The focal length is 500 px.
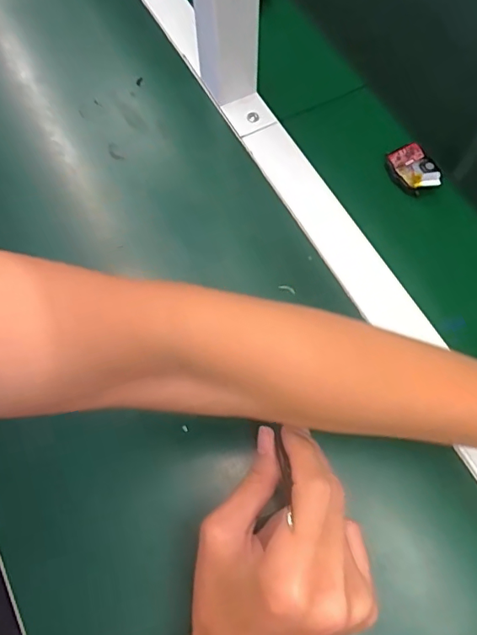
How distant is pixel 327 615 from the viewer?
226mm

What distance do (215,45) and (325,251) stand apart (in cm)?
20.0

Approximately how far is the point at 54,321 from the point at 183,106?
1.085 feet

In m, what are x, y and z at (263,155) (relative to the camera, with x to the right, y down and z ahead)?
(0.022, -0.146, 0.448)

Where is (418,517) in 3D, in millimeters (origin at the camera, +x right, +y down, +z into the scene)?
(119, 133, 330)

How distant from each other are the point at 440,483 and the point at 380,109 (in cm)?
35.4

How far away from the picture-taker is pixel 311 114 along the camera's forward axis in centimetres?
47.8

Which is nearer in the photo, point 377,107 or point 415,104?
point 377,107

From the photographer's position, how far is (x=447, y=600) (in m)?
0.312

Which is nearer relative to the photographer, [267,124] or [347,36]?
[267,124]

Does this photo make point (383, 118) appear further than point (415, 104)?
No

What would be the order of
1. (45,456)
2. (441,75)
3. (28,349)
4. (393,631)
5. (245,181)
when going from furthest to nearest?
1. (441,75)
2. (245,181)
3. (45,456)
4. (393,631)
5. (28,349)

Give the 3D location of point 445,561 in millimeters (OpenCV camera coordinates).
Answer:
(134, 158, 321)

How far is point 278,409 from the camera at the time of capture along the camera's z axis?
24.0 centimetres

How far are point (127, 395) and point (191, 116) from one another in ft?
1.030

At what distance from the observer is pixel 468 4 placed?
0.646 m

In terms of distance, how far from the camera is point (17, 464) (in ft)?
1.204

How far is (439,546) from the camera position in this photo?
32.5 cm

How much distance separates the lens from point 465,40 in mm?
680

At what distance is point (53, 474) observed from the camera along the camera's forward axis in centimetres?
38.0

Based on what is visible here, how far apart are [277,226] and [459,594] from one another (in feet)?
0.945

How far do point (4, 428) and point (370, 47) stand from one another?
71.5 centimetres

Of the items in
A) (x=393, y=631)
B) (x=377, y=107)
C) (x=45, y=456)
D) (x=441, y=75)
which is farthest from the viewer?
(x=441, y=75)
